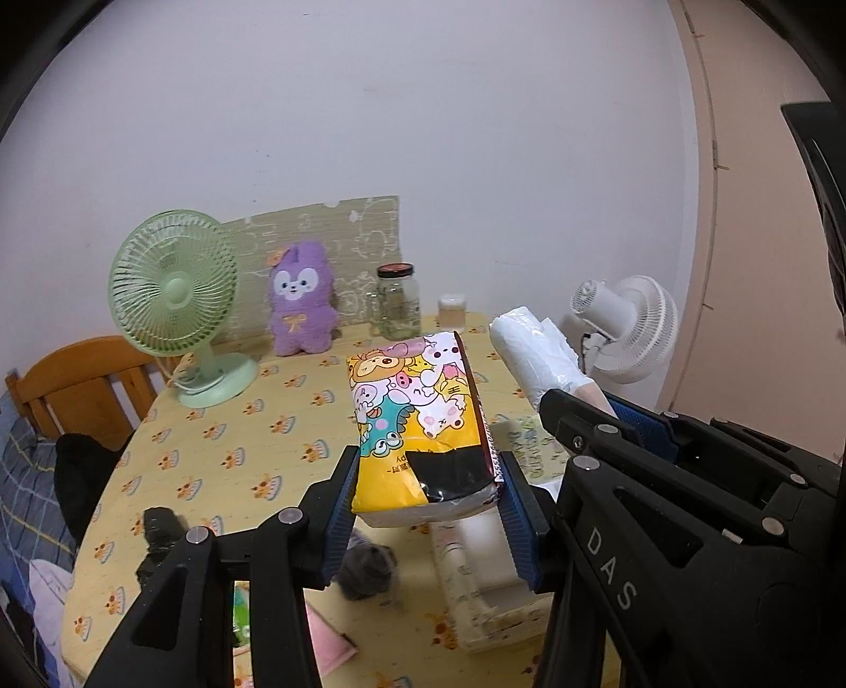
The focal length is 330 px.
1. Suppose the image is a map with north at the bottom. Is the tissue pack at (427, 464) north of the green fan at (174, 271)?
Yes
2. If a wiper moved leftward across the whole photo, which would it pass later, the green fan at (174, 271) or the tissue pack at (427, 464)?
The green fan
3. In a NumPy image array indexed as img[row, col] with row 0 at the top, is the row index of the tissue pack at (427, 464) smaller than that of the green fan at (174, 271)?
No
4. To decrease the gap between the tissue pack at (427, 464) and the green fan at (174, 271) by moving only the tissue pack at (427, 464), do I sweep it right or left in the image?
Left
